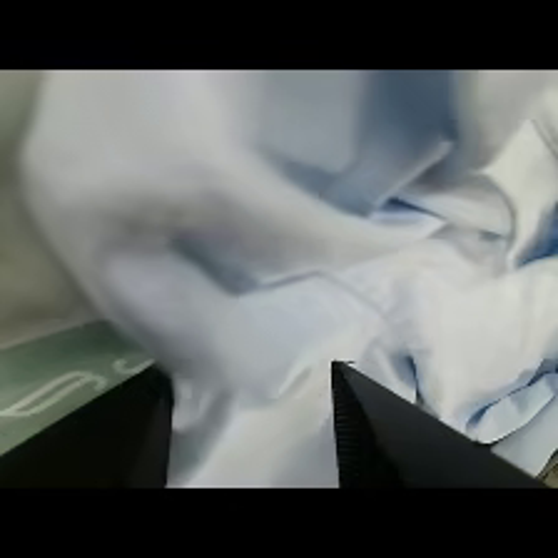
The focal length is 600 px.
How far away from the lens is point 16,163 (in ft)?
0.390
